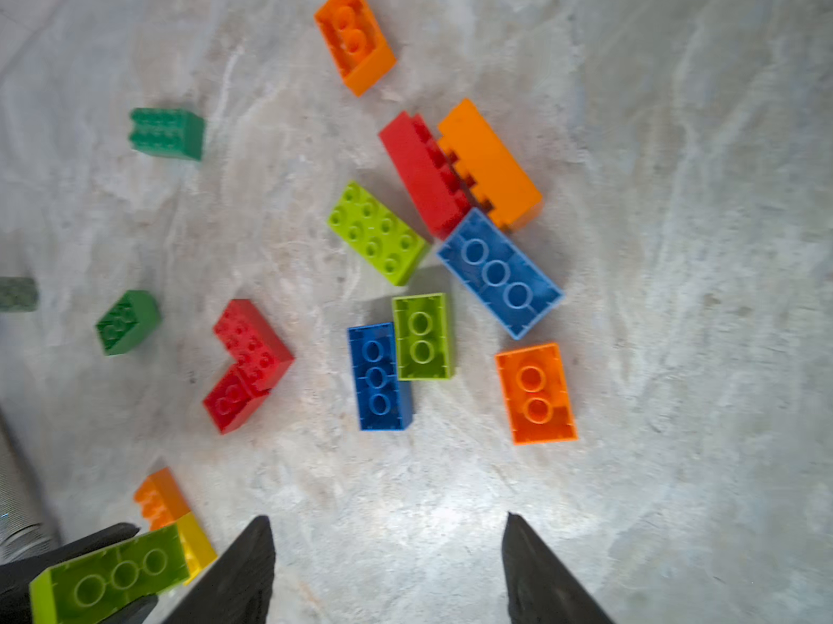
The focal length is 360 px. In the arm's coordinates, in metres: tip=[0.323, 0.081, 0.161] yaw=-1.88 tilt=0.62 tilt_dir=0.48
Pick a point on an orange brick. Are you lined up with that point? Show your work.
Orange brick: at (531, 370)
Going straight down, the gripper lands at: (489, 404)
Gap right in the image ≈ 0.024 m
Gap up in the image ≈ 0.023 m
Image right, in the arm's axes = (cos(yaw), sin(yaw)) = (cos(-1.88), sin(-1.88)) = (-0.304, -0.953)
Image up, in the arm's axes = (-sin(yaw), cos(yaw)) = (0.953, -0.304)
Move = gap right × image right + gap up × image up = 0.024 × (-0.304, -0.953) + 0.023 × (0.953, -0.304) = (0.015, -0.030) m
New position = tip + move = (0.323, 0.081) + (0.015, -0.030) = (0.338, 0.051) m
Length of the move = √(0.015² + (-0.030)²) = 0.034 m
Lined up (within 0.02 m)? 0.034 ≥ 0.02, so no
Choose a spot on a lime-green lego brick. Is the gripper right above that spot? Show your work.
Lime-green lego brick: at (424, 346)
Going straight down, the gripper lands at: (489, 404)
Gap right in the image ≈ -0.037 m
Gap up in the image ≈ 0.033 m
Image right, in the arm's axes = (cos(yaw), sin(yaw)) = (cos(-1.88), sin(-1.88)) = (-0.304, -0.953)
Image up, in the arm's axes = (-sin(yaw), cos(yaw)) = (0.953, -0.304)
Move = gap right × image right + gap up × image up = -0.037 × (-0.304, -0.953) + 0.033 × (0.953, -0.304) = (0.043, 0.025) m
New position = tip + move = (0.323, 0.081) + (0.043, 0.025) = (0.366, 0.106) m
Length of the move = √(0.043² + 0.025²) = 0.050 m
Lined up (within 0.02 m)? 0.050 ≥ 0.02, so no
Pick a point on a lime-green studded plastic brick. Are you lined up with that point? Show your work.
Lime-green studded plastic brick: at (382, 238)
Going straight down, the gripper lands at: (489, 404)
Gap right in the image ≈ -0.062 m
Gap up in the image ≈ 0.096 m
Image right, in the arm's axes = (cos(yaw), sin(yaw)) = (cos(-1.88), sin(-1.88)) = (-0.304, -0.953)
Image up, in the arm's axes = (-sin(yaw), cos(yaw)) = (0.953, -0.304)
Move = gap right × image right + gap up × image up = -0.062 × (-0.304, -0.953) + 0.096 × (0.953, -0.304) = (0.110, 0.030) m
New position = tip + move = (0.323, 0.081) + (0.110, 0.030) = (0.433, 0.111) m
Length of the move = √(0.110² + 0.030²) = 0.114 m
Lined up (within 0.02 m)? 0.114 ≥ 0.02, so no
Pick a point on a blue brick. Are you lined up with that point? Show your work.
Blue brick: at (478, 253)
Going straight down, the gripper lands at: (489, 404)
Gap right in the image ≈ -0.004 m
Gap up in the image ≈ 0.085 m
Image right, in the arm's axes = (cos(yaw), sin(yaw)) = (cos(-1.88), sin(-1.88)) = (-0.304, -0.953)
Image up, in the arm's axes = (-sin(yaw), cos(yaw)) = (0.953, -0.304)
Move = gap right × image right + gap up × image up = -0.004 × (-0.304, -0.953) + 0.085 × (0.953, -0.304) = (0.082, -0.022) m
New position = tip + move = (0.323, 0.081) + (0.082, -0.022) = (0.405, 0.059) m
Length of the move = √(0.082² + (-0.022)²) = 0.085 m
Lined up (within 0.02 m)? 0.085 ≥ 0.02, so no
